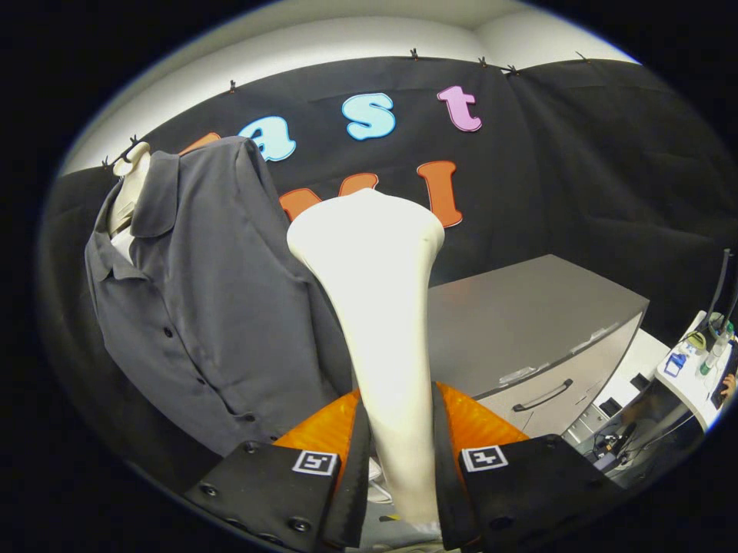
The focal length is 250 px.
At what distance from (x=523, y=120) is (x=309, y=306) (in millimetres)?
1393

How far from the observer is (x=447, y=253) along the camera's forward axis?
1.082 m

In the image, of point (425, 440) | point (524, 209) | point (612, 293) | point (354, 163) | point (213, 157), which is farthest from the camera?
point (524, 209)

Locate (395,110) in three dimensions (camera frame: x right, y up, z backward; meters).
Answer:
(0.079, 0.782, -0.807)

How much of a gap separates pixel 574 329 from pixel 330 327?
37.2 centimetres

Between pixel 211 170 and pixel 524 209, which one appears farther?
pixel 524 209

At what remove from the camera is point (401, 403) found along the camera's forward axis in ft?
0.341

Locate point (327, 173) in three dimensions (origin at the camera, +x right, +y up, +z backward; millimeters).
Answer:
(-164, 445, -869)

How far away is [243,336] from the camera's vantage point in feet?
0.961

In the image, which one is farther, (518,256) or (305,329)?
(518,256)

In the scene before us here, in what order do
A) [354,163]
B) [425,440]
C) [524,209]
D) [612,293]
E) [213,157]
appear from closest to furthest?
[425,440] → [213,157] → [612,293] → [354,163] → [524,209]

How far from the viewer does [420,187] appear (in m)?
0.955

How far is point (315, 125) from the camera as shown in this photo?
78.6 centimetres

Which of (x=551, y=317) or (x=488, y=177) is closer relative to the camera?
(x=551, y=317)

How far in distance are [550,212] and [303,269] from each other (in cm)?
126.9

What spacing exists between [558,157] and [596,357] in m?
1.106

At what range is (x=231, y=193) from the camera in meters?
0.256

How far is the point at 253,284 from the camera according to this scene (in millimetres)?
281

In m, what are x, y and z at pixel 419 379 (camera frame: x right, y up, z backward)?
(0.023, -0.057, -0.109)

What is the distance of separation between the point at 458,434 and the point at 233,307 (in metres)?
0.295

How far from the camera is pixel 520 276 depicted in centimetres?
49.1

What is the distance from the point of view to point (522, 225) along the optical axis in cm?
106.8

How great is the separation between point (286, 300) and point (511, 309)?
369 mm
